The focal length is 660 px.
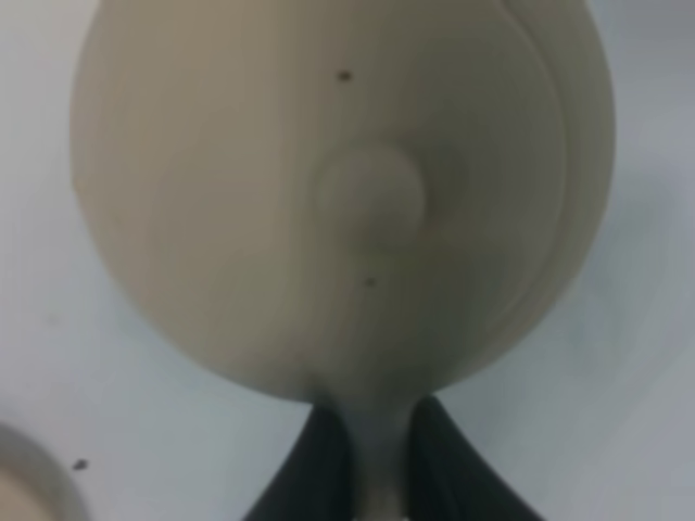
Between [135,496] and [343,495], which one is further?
[135,496]

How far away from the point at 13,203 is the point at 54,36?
0.044 metres

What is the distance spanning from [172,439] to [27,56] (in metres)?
0.116

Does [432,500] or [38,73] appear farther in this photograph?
[38,73]

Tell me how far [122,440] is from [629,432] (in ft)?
0.653

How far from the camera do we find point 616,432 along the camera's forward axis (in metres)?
0.274

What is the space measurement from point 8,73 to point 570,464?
0.241 m

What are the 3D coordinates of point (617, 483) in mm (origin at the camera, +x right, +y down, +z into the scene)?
(113, 94, 283)

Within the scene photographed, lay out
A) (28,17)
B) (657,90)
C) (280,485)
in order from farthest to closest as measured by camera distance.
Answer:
1. (657,90)
2. (28,17)
3. (280,485)

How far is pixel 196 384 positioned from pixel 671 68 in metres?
0.191

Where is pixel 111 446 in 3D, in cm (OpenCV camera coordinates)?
(-7.1, 5.5, 20.0)

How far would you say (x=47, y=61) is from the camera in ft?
0.547

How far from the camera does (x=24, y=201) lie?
17.4 centimetres

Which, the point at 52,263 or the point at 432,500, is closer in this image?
the point at 432,500

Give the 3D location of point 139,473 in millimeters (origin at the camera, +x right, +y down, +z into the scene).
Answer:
(-65, 66, 206)

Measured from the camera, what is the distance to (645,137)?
0.232 meters

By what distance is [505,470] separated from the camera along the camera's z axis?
0.839ft

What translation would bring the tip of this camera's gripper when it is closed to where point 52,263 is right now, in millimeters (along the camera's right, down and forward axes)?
(-83, -29, 60)

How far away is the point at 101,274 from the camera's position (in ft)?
0.609

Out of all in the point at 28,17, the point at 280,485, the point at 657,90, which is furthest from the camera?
the point at 657,90

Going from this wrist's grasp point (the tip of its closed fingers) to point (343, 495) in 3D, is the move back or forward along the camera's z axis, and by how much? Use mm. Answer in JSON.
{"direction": "back", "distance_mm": 24}

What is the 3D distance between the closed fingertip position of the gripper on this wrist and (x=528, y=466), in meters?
0.165

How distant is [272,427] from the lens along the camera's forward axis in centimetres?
22.1

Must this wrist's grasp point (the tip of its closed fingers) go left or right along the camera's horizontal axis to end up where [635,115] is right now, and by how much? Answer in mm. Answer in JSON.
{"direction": "right", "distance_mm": 95}

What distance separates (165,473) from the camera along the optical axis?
0.210m

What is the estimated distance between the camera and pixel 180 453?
21.0cm

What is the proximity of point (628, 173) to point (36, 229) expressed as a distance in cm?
18.9
